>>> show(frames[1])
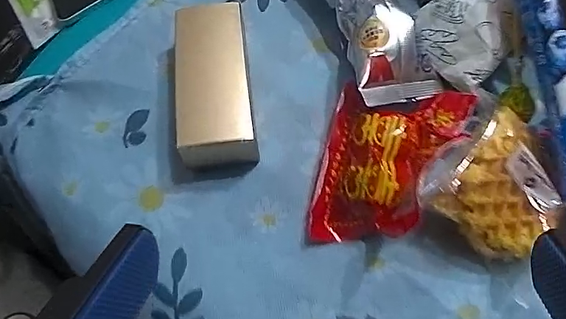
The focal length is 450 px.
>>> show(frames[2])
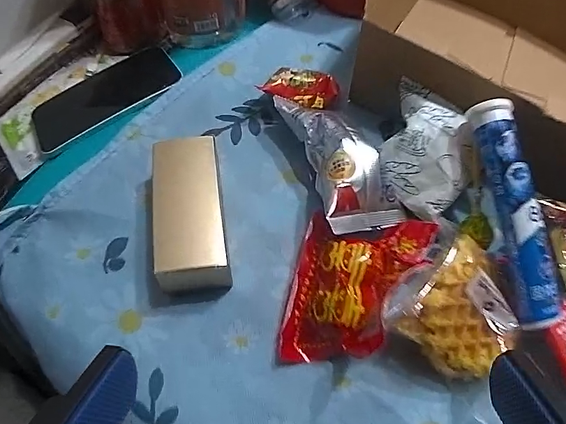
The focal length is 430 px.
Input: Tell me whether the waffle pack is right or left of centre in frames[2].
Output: right
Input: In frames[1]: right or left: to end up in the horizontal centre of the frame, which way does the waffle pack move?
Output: left
